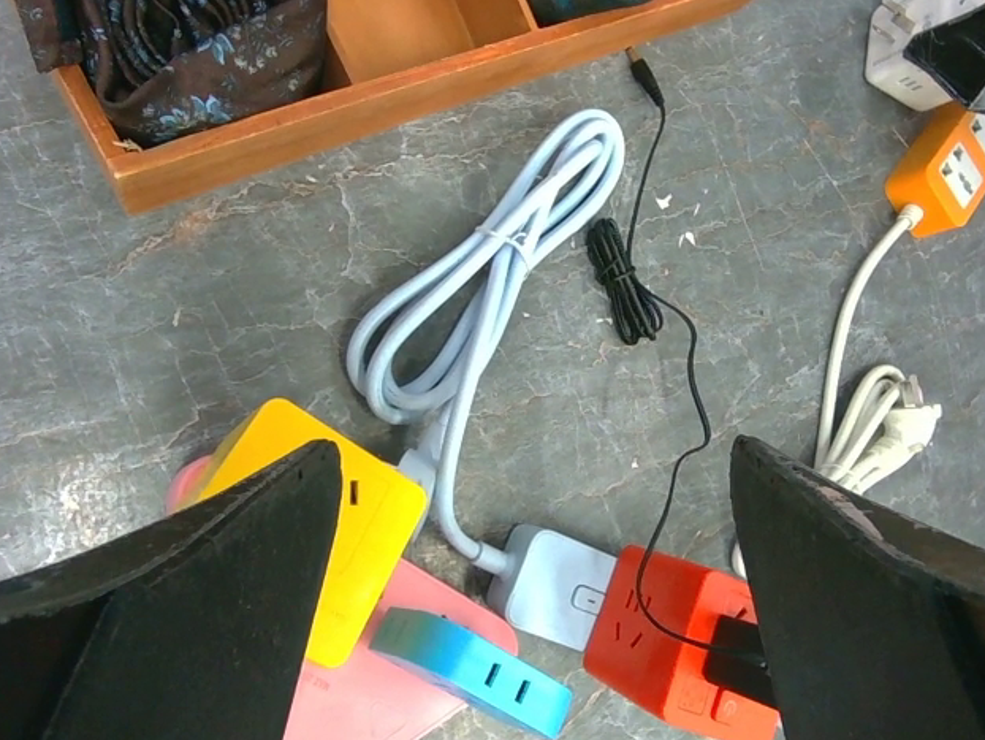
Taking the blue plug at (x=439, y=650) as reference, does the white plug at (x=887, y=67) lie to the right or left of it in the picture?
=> right
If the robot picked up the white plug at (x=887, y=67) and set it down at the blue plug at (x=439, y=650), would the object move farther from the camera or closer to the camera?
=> closer
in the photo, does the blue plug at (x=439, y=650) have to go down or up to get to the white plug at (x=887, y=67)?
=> up
